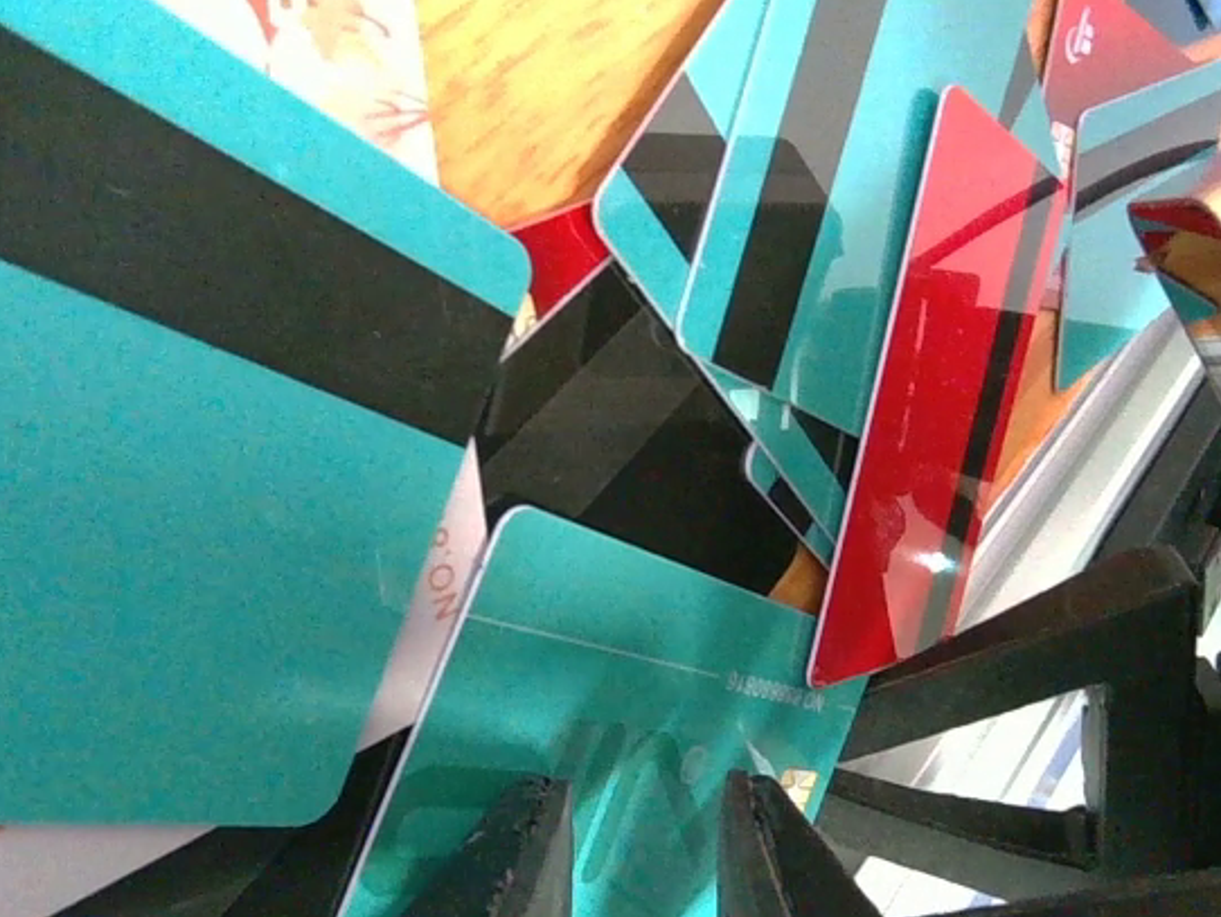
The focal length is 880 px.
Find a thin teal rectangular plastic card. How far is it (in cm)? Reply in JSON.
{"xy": [210, 366], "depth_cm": 6.1}
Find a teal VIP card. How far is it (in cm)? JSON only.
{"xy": [611, 670], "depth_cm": 9.9}
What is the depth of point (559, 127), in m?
0.079
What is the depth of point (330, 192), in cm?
6.4
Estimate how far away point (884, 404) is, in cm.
12.6
